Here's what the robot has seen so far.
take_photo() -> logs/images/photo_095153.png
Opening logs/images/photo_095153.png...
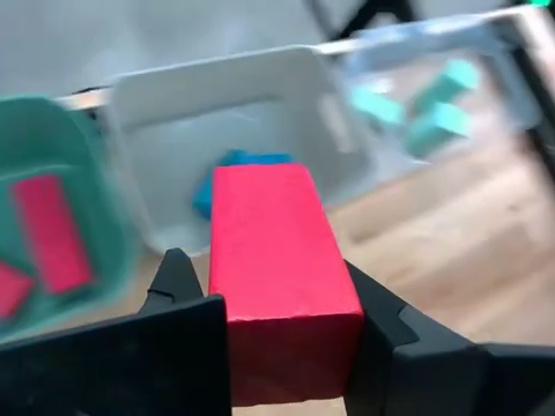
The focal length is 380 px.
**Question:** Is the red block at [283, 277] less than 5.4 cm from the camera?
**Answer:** no

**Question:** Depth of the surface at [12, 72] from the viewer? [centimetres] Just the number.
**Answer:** 111

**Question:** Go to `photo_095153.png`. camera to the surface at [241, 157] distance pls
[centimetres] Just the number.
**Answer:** 35

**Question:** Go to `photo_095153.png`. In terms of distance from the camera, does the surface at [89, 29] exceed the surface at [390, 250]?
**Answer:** yes

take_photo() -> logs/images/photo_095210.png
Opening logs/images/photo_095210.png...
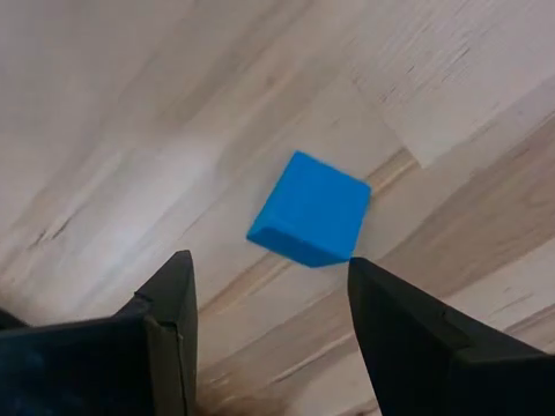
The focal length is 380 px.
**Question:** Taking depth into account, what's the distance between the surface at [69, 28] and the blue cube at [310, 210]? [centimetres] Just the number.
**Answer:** 9

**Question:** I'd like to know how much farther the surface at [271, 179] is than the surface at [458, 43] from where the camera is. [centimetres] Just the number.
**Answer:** 2

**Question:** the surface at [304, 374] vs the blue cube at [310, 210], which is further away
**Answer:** surface at [304, 374]

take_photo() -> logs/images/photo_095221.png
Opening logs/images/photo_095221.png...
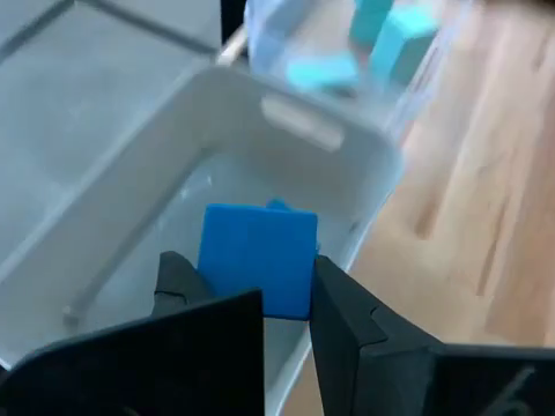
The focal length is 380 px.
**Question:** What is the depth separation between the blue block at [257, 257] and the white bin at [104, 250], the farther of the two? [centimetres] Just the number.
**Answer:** 13

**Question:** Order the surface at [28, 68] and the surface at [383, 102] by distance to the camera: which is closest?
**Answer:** surface at [383, 102]

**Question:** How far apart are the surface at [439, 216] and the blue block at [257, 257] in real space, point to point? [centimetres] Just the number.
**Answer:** 23

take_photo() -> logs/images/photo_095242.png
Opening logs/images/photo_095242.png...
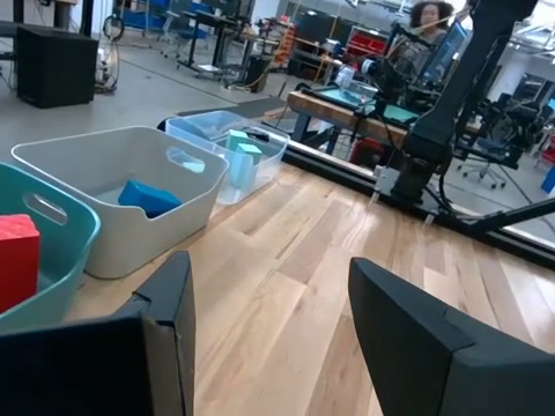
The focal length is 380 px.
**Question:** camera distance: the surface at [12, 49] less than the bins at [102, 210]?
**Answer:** no

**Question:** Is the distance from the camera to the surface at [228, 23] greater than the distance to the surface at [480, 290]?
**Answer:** yes

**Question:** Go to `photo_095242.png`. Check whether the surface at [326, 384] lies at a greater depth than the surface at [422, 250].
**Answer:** no

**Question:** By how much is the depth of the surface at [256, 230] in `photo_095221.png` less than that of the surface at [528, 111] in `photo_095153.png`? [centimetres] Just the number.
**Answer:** 42

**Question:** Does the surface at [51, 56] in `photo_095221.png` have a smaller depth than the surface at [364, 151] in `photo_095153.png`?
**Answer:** no

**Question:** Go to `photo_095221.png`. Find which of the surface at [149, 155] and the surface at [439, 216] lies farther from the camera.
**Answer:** surface at [439, 216]

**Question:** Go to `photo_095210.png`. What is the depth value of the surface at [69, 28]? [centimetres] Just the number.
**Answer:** 11

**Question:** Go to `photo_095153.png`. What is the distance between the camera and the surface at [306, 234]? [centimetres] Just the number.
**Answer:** 9

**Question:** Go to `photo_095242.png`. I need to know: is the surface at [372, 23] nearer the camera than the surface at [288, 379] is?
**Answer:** no

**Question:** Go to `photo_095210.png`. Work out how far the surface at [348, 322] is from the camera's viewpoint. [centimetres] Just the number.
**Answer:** 16

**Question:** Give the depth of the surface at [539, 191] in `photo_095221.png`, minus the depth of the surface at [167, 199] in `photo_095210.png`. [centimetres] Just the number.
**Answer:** 17

